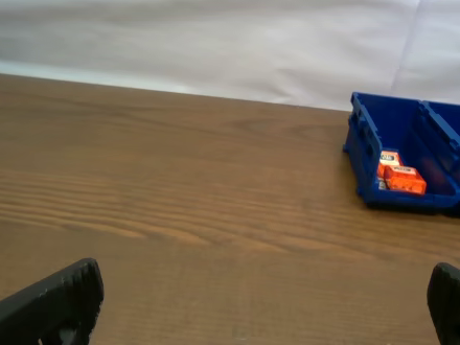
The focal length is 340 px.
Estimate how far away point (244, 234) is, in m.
0.334
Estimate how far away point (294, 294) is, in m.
0.282
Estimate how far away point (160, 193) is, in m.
0.374
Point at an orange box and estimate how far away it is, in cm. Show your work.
Location: (404, 179)
Edges: (384, 175), (426, 182)
Size in the image = sqrt((426 - 384)^2 + (182 - 175)^2) = 43 px
Actual size: about 4.6 cm
Distance = focal length * actual size / size in the image = 340 * 4.6 / 43 = 36.4 cm
